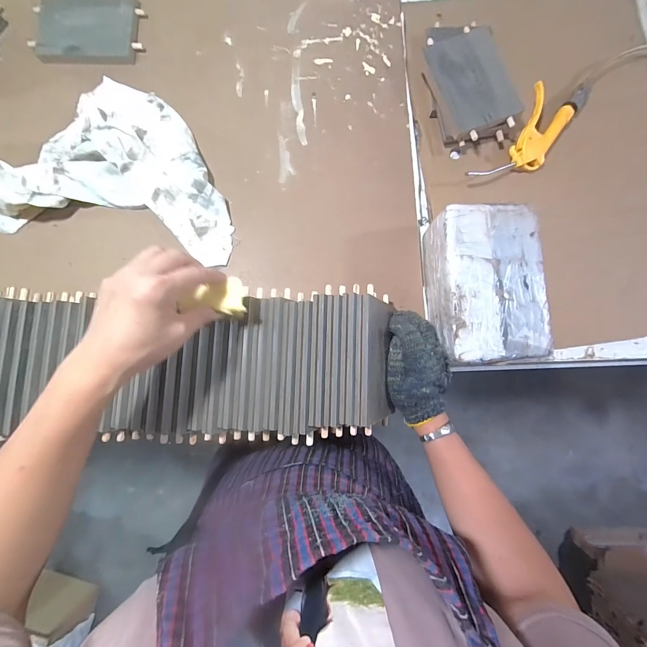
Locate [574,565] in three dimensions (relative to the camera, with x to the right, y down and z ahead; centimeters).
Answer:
(101.6, 97.8, 122.6)

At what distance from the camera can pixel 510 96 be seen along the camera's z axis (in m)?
0.473

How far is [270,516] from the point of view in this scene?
24.2 centimetres

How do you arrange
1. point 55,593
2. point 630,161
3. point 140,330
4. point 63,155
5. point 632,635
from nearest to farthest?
1. point 140,330
2. point 63,155
3. point 630,161
4. point 632,635
5. point 55,593

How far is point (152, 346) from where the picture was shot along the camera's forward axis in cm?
25.7

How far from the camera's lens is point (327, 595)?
0.204 meters

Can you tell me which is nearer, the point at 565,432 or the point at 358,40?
the point at 358,40

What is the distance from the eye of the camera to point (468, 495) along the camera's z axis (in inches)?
13.87

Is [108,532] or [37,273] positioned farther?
[108,532]

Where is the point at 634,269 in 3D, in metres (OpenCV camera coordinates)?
(0.497, -0.087, 0.484)

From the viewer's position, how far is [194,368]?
1.163ft

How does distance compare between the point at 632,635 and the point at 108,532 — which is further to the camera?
the point at 108,532

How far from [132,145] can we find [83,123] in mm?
89

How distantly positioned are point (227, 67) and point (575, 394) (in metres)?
1.816

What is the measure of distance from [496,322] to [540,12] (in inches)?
24.02

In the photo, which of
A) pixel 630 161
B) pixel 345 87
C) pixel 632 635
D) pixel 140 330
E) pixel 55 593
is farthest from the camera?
pixel 55 593

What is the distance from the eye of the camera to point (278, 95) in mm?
504

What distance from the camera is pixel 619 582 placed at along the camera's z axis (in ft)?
3.966

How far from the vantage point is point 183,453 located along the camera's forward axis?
1.358 metres

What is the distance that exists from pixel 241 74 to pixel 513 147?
466mm

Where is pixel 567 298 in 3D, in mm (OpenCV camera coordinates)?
(461, -47, 574)

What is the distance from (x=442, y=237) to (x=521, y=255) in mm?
101

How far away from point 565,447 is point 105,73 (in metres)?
1.994
